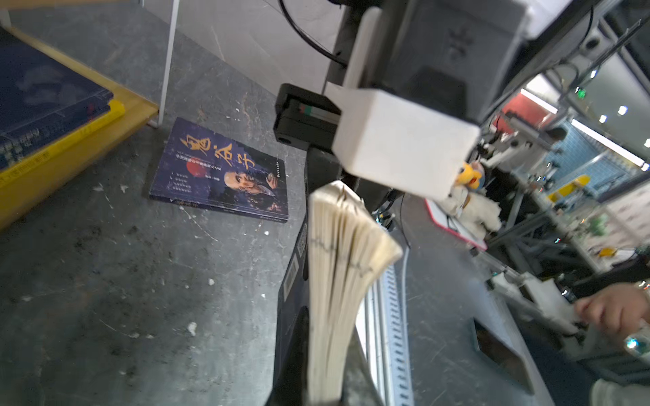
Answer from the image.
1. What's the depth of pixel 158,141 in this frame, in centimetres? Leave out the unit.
38.3
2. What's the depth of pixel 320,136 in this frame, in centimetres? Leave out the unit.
12.5
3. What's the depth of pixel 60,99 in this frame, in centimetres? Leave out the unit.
25.2
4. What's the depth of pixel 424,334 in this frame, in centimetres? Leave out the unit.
44.2
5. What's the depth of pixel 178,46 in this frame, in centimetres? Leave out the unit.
58.8
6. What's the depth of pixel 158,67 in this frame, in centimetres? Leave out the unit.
49.7
